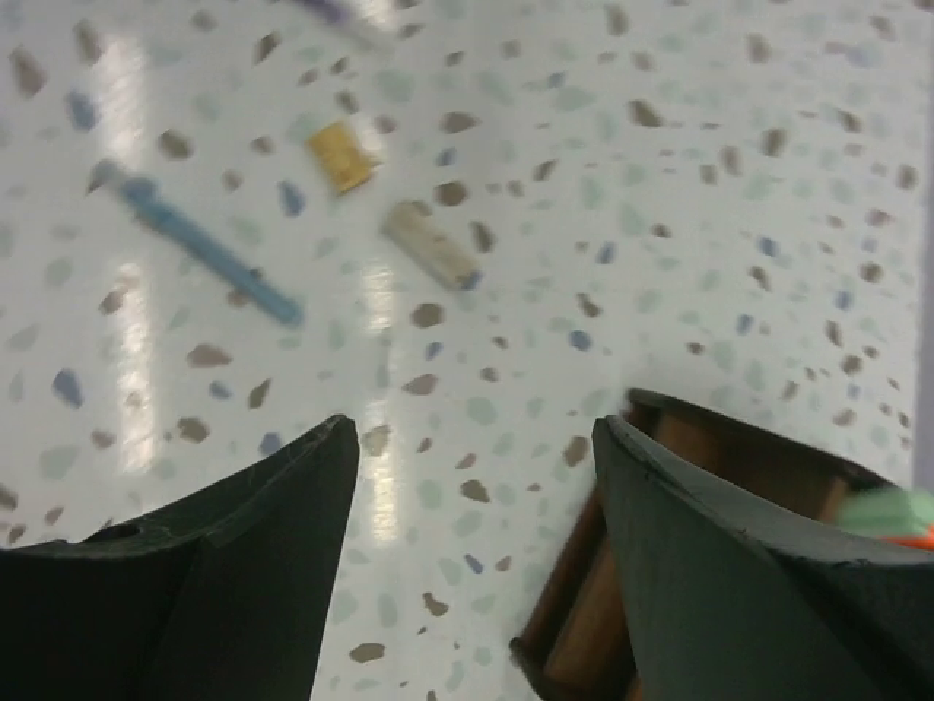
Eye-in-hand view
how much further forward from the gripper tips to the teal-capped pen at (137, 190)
6.5 inches

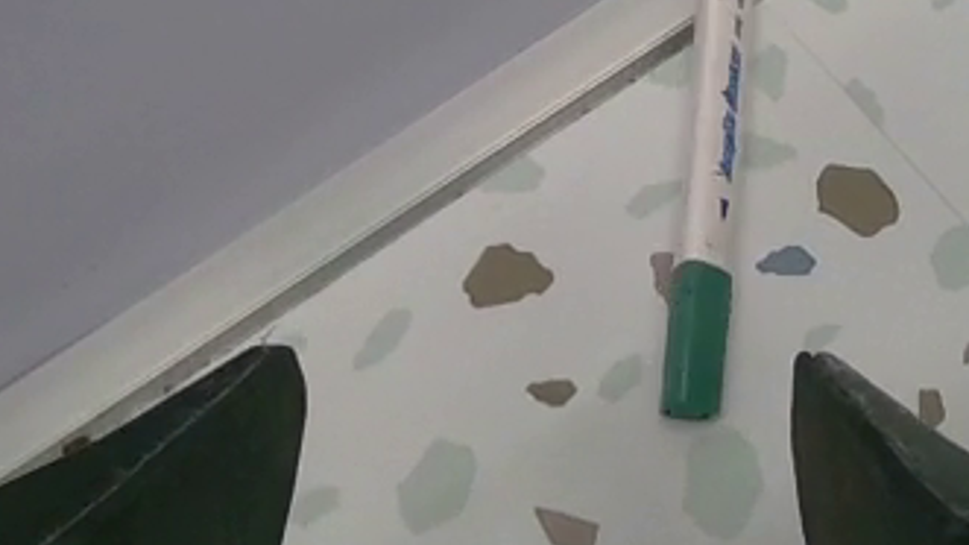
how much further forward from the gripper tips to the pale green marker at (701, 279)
2.4 inches

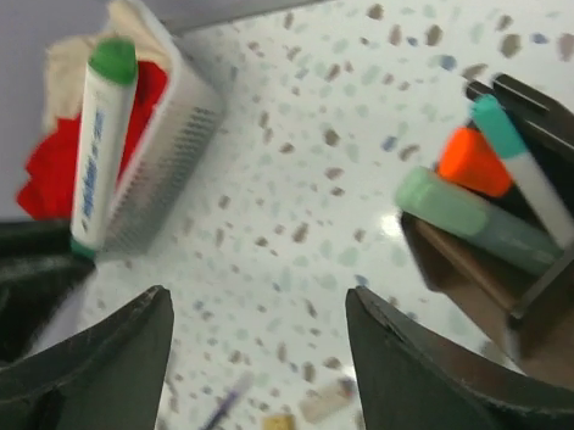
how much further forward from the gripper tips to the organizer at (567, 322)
1.4 inches

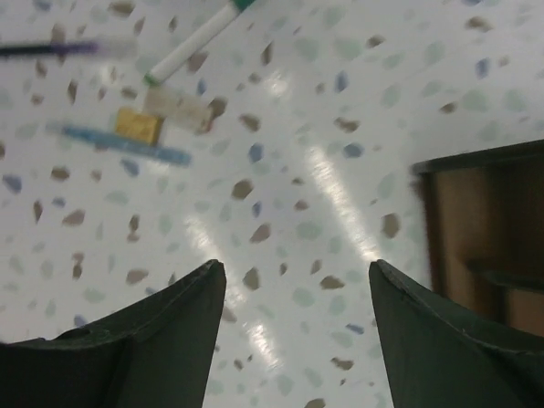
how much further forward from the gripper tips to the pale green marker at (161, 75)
8.0 inches

